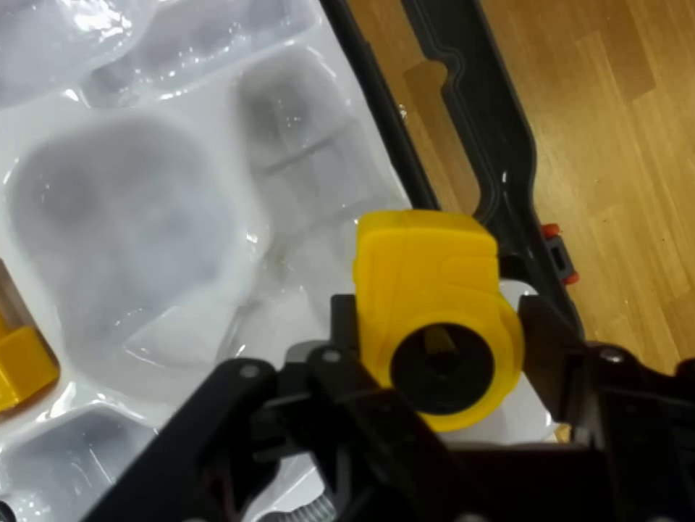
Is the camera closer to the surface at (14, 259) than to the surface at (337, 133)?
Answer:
Yes
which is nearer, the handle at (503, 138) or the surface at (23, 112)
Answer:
The surface at (23, 112)
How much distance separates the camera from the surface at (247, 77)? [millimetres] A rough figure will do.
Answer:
170 mm
